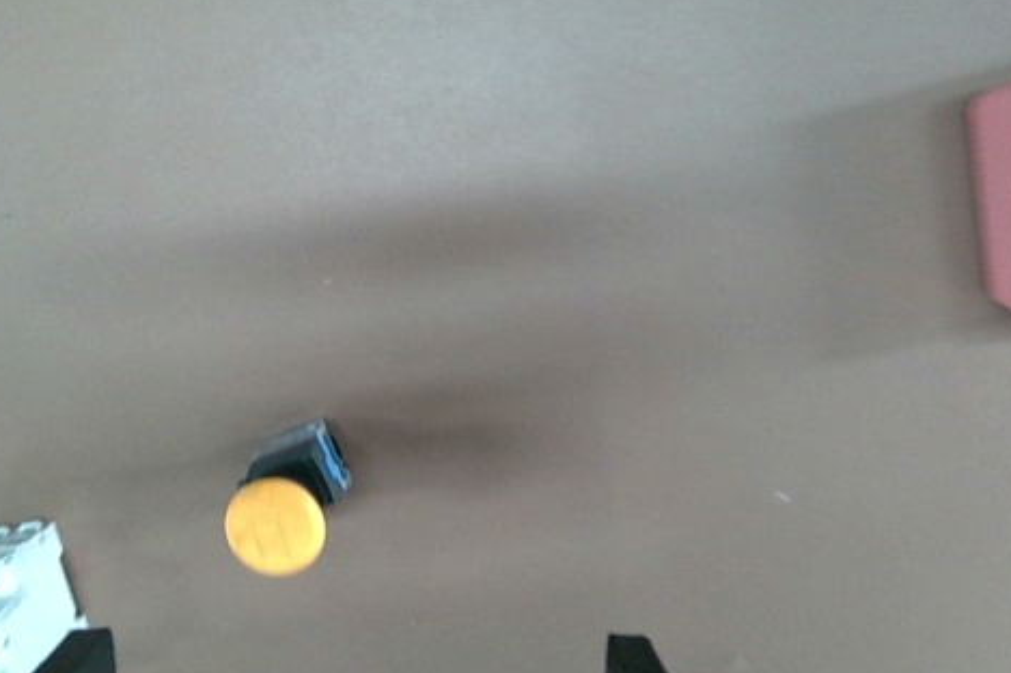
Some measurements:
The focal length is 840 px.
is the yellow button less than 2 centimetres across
No
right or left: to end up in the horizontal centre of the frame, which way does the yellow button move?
Right
